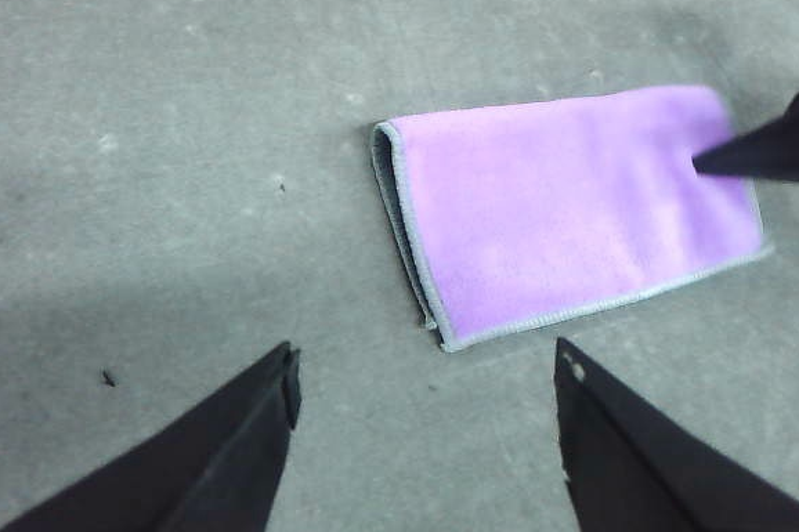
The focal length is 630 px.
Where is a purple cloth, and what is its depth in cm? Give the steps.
Position in the image: (549, 212)
Edges: (542, 102), (599, 308)
Size in the image = sqrt((599 - 542)^2 + (308 - 102)^2) = 214 px
True size ≈ 12.7 cm
Distance from the camera = focal length * true size / size in the image = 630 * 12.7 / 214 = 37.4 cm
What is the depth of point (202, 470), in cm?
8.2
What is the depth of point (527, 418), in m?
0.314
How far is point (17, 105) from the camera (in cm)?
28.8
